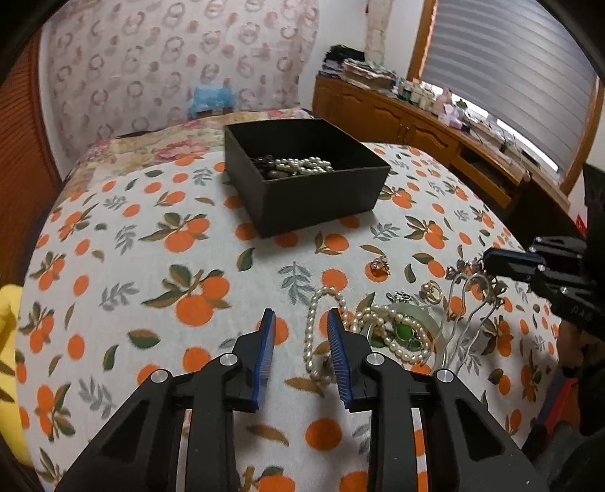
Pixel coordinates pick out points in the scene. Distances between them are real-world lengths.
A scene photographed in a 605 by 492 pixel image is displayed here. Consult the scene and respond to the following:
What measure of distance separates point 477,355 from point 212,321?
215 millimetres

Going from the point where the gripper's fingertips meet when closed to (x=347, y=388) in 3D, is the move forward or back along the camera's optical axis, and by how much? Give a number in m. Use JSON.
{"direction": "back", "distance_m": 0.063}

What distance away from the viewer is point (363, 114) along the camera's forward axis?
150.9 centimetres

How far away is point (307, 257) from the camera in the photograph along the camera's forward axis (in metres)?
0.188

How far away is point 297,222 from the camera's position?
7.77 inches

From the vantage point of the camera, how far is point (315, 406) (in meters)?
0.117

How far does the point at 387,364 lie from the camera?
0.238 feet

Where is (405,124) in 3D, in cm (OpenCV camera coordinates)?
(67.7, -87.4, 123.8)

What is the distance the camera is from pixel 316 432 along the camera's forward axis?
0.107m

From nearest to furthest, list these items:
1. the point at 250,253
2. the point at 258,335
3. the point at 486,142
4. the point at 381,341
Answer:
the point at 258,335
the point at 381,341
the point at 250,253
the point at 486,142

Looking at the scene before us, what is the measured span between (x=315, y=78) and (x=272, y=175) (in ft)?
7.447

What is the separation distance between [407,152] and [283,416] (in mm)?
462

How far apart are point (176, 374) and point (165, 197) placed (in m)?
0.180

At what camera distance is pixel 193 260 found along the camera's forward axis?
169 millimetres

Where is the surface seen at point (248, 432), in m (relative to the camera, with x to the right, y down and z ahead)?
(-0.030, 0.098, 0.101)

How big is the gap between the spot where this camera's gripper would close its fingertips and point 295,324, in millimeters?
22

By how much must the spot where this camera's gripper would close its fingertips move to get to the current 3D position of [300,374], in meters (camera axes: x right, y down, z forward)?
(-0.001, 0.036, -0.002)

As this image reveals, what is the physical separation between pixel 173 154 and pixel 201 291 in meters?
0.958

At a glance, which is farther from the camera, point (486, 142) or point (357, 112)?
point (357, 112)

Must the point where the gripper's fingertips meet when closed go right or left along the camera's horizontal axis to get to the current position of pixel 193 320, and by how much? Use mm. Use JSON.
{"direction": "left", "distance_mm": 72}

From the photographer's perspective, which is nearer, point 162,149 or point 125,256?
point 125,256

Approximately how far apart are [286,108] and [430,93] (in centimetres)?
128.5

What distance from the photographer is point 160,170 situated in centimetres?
23.6

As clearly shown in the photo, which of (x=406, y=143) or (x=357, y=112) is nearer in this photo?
(x=406, y=143)

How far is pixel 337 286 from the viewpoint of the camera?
0.174 m

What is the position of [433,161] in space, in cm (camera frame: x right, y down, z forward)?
(26.9, -19.6, 39.4)

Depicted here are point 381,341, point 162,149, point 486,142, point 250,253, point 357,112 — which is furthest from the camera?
point 357,112
